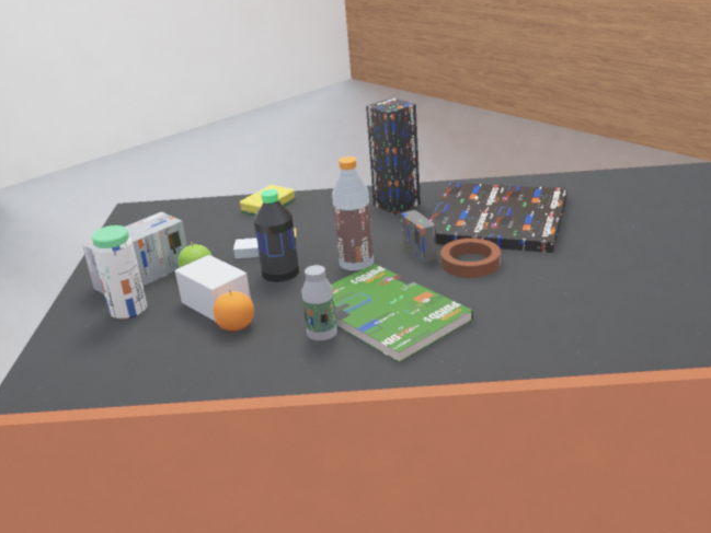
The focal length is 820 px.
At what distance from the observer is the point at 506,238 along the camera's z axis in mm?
1479

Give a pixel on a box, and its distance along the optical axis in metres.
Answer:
(419,236), 1.451 metres

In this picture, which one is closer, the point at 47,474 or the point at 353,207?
the point at 47,474

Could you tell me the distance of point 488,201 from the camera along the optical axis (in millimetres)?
1625

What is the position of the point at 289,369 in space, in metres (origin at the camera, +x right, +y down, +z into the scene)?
(-0.097, 0.152, 1.210)

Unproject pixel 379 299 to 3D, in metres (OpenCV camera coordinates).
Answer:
(0.039, 0.054, 1.332)

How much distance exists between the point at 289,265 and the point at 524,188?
0.538 metres

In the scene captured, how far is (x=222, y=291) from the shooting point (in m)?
1.329

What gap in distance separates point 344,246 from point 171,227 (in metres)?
0.316

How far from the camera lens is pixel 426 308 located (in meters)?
1.296

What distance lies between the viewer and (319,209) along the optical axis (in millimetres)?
1713

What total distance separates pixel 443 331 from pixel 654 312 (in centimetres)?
33.5

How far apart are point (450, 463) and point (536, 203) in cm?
76.2

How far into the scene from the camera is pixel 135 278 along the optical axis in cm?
135.6

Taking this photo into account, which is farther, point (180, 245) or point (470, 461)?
point (180, 245)

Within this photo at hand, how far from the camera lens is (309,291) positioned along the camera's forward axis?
48.72 inches

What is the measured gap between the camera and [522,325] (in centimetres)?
126.2
